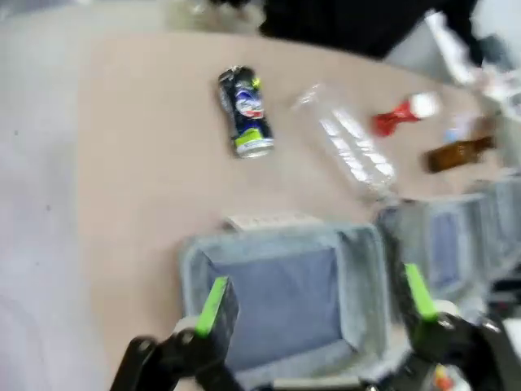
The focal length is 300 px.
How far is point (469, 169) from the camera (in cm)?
71.2
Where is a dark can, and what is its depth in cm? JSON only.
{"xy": [239, 85], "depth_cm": 40.6}
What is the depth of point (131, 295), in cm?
34.6
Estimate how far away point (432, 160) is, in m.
0.589
